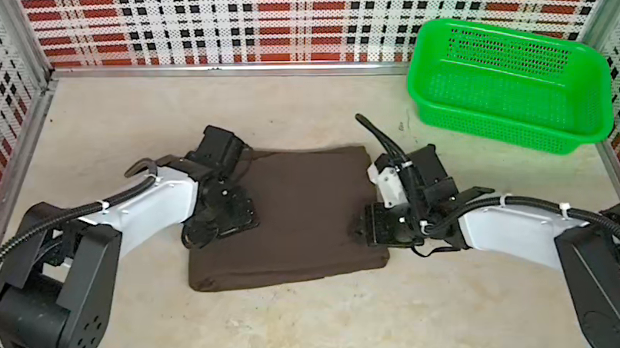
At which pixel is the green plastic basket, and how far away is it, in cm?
(536, 90), 119.5 cm
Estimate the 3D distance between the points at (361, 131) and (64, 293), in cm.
47.0
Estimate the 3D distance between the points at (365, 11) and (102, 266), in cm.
86.1
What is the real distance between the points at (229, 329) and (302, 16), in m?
0.66
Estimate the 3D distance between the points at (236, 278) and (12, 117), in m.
0.63
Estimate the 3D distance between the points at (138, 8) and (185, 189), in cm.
63.3
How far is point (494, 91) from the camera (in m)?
1.20
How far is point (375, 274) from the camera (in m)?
0.91
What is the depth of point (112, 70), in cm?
131.3
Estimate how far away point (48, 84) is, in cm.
126.6
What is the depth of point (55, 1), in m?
1.16
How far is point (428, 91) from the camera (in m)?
1.21
